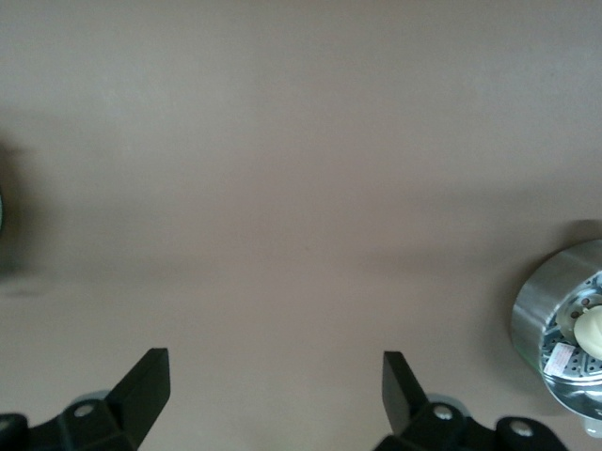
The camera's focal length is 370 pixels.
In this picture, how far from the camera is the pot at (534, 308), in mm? 482 mm
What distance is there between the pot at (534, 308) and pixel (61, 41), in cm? 71.8 cm
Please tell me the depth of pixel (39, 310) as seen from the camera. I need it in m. 0.574 m
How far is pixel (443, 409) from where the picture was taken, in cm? 10.4 cm
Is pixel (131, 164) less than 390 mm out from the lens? no
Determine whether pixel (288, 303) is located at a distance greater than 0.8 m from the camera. no
